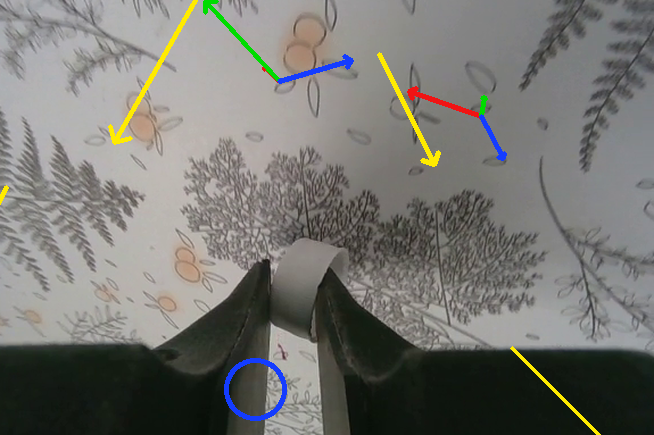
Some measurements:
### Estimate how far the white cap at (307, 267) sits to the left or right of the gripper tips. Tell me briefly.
Around 4mm right.

